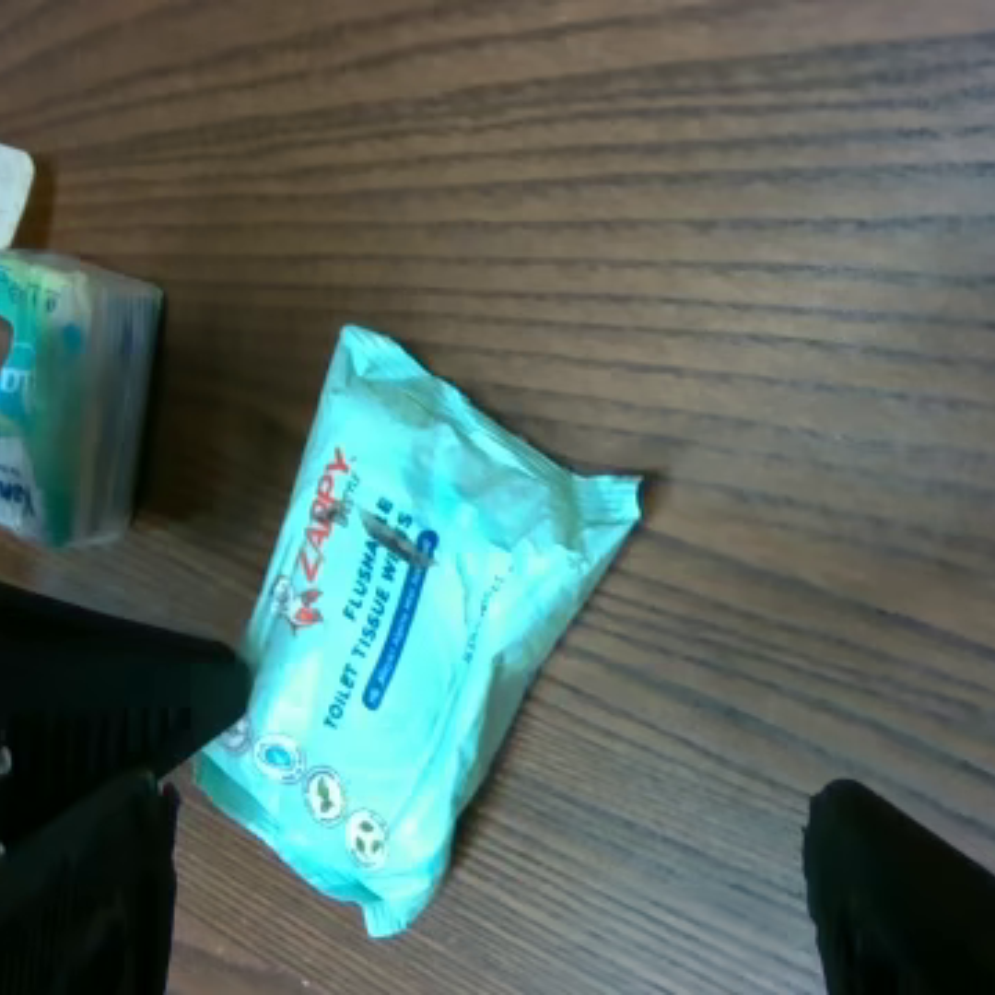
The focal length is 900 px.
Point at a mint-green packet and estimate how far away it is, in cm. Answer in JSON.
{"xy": [53, 440], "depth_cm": 23.7}
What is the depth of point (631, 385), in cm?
18.9
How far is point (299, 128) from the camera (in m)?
0.222
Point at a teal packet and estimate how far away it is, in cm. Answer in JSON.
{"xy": [451, 537], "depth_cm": 18.3}
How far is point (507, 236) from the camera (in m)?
0.199
